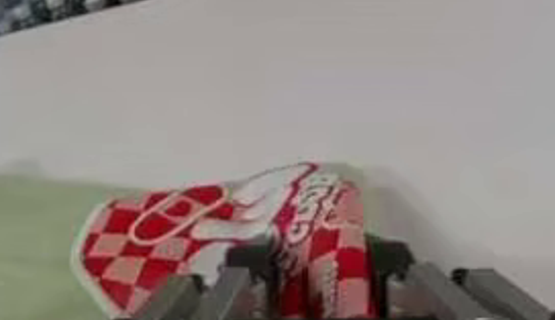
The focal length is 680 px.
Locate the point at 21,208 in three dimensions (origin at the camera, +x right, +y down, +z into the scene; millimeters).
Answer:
(-125, 23, 338)

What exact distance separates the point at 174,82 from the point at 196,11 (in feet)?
0.265

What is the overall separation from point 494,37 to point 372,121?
0.263 feet

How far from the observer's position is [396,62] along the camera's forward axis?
0.335m

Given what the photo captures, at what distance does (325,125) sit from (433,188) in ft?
0.237

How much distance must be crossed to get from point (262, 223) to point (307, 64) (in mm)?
117

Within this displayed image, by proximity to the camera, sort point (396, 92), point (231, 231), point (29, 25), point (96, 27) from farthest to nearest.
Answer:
point (29, 25), point (96, 27), point (396, 92), point (231, 231)

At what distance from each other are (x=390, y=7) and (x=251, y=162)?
0.466ft

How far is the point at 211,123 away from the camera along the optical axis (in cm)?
34.3

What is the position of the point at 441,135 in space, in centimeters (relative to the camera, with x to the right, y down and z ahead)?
(6.9, -1.0, 28.0)

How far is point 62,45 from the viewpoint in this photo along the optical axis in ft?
1.563

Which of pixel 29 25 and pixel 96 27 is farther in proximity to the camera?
pixel 29 25

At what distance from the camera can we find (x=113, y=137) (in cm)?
36.3

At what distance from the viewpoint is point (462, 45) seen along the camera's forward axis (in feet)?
1.077

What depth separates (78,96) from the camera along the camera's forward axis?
0.411 metres

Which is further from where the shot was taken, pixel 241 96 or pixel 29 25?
pixel 29 25

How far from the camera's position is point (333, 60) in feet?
1.161

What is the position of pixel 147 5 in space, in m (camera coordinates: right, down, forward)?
(-0.093, -0.112, 0.485)

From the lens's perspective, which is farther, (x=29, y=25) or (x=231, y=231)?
(x=29, y=25)

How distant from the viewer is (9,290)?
28.9cm

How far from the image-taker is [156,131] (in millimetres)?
353

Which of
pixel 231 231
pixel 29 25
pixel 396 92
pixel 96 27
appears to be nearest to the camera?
pixel 231 231
